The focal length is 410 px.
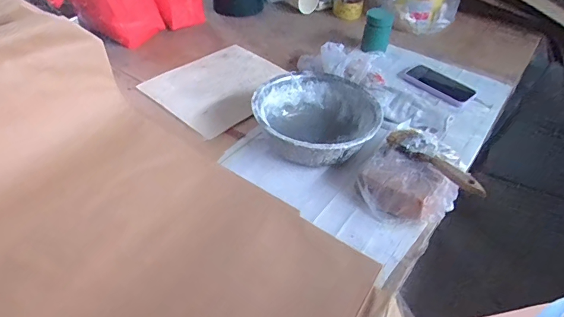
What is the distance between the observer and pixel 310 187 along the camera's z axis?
2.244 feet

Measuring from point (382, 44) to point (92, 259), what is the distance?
873 mm

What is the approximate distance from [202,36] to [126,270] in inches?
28.46

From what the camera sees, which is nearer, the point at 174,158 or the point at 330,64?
the point at 174,158

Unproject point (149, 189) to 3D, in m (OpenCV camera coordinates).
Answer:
(-0.190, 0.044, 0.590)

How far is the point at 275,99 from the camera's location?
776 millimetres

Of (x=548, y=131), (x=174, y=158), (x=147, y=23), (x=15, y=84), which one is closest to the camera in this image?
(x=15, y=84)

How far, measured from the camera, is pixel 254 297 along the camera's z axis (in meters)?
0.50

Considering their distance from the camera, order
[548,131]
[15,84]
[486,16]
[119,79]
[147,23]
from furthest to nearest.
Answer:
[548,131] > [486,16] > [147,23] > [119,79] > [15,84]

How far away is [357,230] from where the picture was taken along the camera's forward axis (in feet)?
1.98

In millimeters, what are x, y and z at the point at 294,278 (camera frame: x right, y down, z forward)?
(16, 154, 527)

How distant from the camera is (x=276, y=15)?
1.25 m

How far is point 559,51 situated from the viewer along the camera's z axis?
1068mm

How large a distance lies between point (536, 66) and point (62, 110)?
1115 millimetres

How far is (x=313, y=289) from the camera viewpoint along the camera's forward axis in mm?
523

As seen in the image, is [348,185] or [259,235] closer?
[259,235]

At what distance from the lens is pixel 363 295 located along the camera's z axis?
527mm

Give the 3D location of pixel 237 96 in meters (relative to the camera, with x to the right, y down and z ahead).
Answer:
(-0.090, -0.126, 0.833)

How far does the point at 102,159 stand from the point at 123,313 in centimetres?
24.0

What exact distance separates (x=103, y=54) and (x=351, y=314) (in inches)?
20.47

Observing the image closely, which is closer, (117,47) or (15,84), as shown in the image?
(15,84)

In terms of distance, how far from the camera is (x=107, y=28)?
3.148 ft

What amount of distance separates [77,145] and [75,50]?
13.8 centimetres
